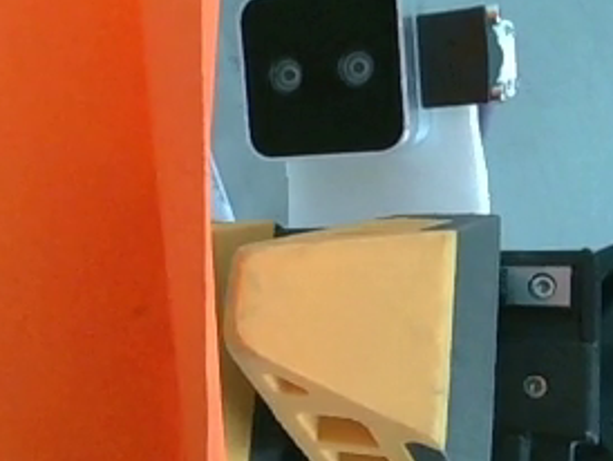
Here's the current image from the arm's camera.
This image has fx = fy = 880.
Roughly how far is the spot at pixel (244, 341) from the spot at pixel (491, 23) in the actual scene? ~4.7 inches
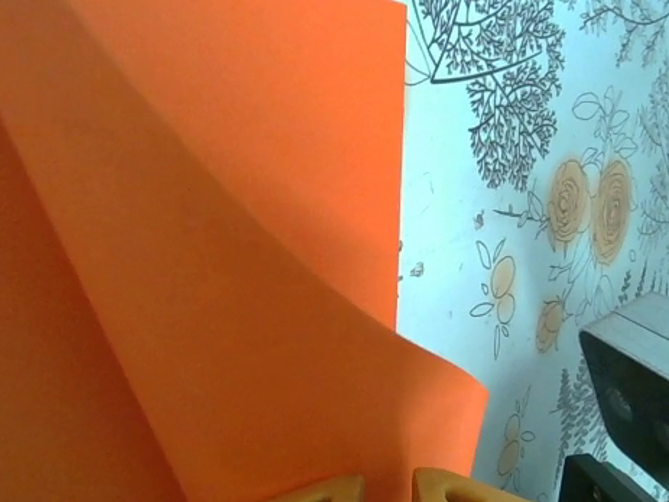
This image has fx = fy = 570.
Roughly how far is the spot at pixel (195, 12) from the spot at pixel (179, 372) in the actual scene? ~1.9 inches
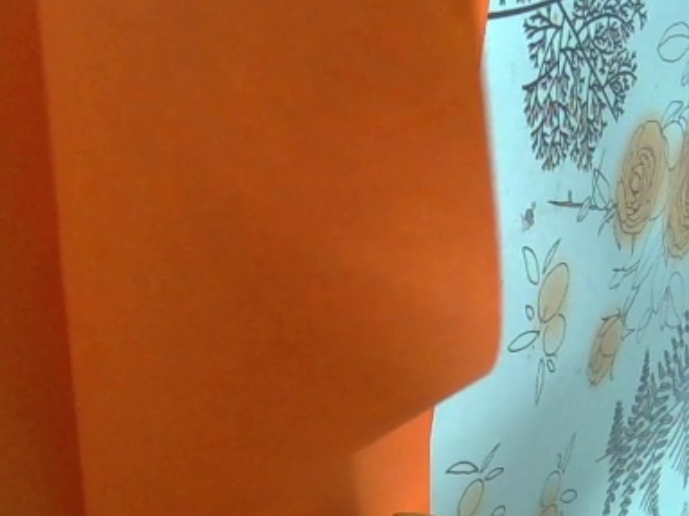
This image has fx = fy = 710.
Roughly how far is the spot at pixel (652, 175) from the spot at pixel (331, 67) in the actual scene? ~4.4 inches
